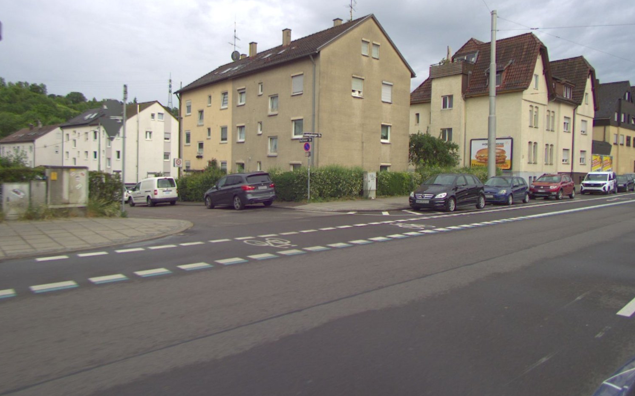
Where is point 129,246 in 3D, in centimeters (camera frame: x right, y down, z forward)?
(-384, 95, 837)

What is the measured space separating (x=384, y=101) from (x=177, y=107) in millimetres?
20513

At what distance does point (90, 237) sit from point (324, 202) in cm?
1170

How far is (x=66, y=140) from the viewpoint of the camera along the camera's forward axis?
63186mm

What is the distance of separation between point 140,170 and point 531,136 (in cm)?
4525

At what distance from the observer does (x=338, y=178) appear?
21013 mm

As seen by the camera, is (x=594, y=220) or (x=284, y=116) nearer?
(x=594, y=220)

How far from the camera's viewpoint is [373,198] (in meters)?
22.4

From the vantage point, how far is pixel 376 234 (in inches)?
425

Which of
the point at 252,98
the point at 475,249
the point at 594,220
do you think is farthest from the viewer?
the point at 252,98

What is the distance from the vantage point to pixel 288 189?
20749 mm

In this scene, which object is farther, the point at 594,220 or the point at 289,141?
the point at 289,141

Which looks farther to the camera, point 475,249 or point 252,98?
point 252,98

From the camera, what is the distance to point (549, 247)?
9489 millimetres

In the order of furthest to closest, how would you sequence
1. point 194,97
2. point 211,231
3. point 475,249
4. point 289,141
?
1. point 194,97
2. point 289,141
3. point 211,231
4. point 475,249

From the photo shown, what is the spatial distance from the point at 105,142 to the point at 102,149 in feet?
4.39

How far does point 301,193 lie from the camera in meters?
20.3

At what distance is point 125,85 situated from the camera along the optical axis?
1295 cm

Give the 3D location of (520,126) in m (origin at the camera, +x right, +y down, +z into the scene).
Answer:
(17.36, -5.96, 38.05)

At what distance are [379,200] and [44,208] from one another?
14.7m

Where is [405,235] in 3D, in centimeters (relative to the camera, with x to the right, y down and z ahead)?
(212, 87, 1069)

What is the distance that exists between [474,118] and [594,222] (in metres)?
28.5

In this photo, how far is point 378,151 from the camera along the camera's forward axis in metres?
28.8
